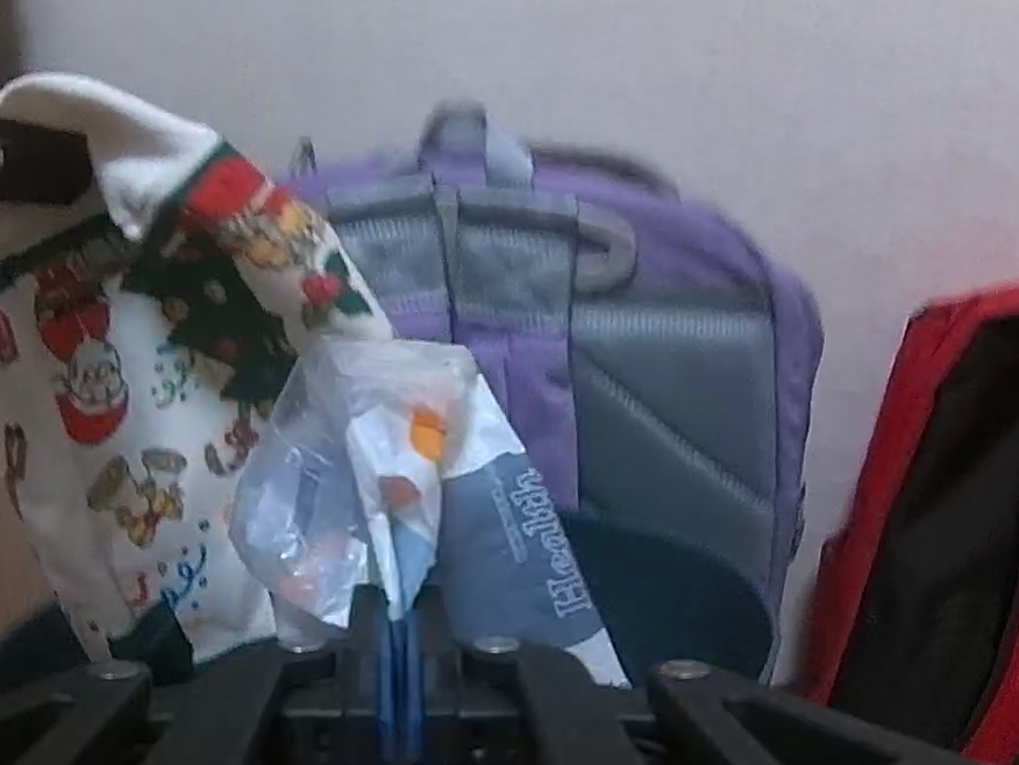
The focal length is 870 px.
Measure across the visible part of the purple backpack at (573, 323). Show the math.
Actual size ≈ 25.5 cm
Opposite edges: (295, 189), (805, 435)
Size in the image = √((805 − 295)² + (435 − 189)²) = 566 px
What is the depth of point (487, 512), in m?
0.143
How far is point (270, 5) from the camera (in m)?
0.583
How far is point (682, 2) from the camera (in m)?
0.465
